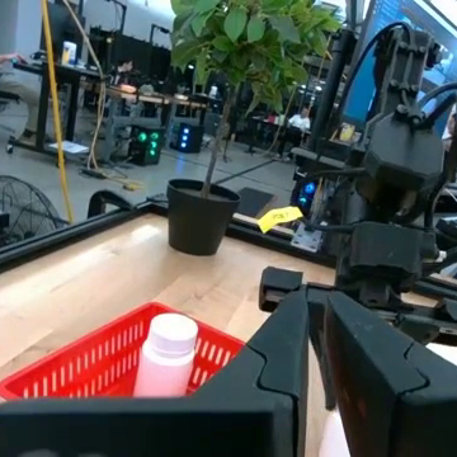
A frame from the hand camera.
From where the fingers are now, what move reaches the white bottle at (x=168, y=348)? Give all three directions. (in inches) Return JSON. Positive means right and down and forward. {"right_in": -3, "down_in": 5, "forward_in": 6}
